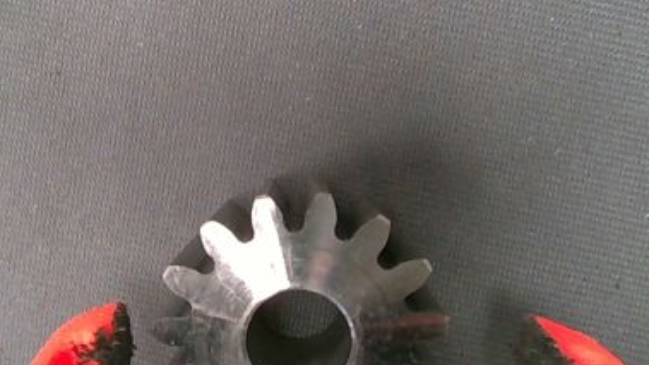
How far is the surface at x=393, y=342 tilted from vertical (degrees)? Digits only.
65

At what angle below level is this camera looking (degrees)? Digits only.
85

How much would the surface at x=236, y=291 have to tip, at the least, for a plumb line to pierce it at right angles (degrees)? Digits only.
35

